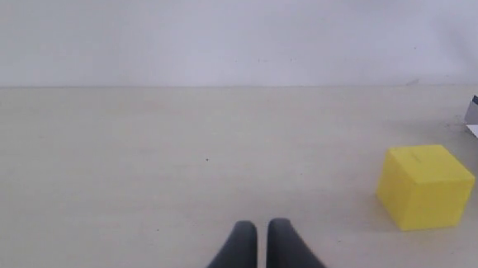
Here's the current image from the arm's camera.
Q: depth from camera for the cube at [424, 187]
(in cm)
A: It's 36.6 cm away.
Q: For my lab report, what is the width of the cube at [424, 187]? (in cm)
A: roughly 9.1 cm
